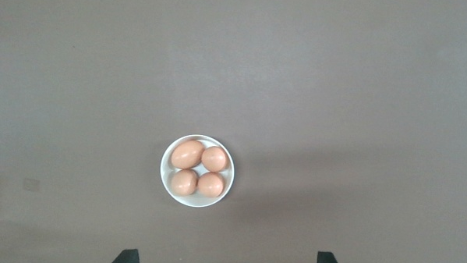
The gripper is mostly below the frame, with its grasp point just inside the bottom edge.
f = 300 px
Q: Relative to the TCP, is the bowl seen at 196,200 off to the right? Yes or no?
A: No.
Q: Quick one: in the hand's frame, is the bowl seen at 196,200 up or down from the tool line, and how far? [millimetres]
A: Move the gripper 64 millimetres down.
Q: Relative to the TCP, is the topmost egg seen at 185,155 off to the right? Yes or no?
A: No.
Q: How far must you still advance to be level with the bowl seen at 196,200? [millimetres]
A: 332 millimetres ahead.
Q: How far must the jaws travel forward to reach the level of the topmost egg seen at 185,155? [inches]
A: 13.0 inches.
